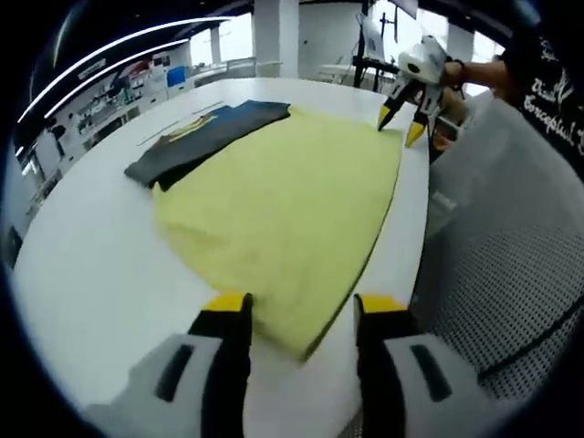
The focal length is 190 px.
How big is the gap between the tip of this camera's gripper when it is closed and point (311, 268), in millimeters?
22

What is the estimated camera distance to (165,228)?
0.536 feet

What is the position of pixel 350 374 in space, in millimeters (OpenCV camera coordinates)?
(32, 102, 87)

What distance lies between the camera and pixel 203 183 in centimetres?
20.7

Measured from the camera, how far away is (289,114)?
352 millimetres

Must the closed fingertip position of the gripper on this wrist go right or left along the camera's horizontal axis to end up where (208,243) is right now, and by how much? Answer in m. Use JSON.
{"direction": "left", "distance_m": 0.077}

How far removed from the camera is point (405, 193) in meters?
0.201

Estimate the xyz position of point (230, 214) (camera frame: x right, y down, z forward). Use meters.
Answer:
(-0.066, 0.000, 0.175)

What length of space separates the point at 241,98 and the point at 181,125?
0.223 m

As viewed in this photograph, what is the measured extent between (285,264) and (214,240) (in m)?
0.066

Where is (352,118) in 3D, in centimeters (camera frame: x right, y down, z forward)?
(11.2, -20.5, 36.4)

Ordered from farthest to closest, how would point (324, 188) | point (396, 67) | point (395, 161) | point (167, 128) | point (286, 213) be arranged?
point (396, 67)
point (167, 128)
point (395, 161)
point (324, 188)
point (286, 213)

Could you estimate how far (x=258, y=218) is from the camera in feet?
0.566

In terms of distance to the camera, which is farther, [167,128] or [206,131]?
[167,128]

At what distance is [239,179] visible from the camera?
0.692 feet

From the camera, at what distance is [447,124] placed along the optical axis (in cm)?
109.4

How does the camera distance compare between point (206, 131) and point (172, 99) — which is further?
point (172, 99)

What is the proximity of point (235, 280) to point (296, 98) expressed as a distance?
515 mm

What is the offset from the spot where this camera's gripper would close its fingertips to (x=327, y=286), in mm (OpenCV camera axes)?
(22, 2, 6)

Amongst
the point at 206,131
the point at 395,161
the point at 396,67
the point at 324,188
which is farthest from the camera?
the point at 396,67

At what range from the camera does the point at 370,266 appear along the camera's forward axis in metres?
0.142

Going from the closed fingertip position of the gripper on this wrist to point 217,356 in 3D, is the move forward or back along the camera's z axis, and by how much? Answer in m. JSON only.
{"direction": "back", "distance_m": 0.070}

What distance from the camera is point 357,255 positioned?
0.147 m

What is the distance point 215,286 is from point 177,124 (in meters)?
0.468

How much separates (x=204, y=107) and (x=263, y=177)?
1.527 feet

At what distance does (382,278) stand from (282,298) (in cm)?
7.8
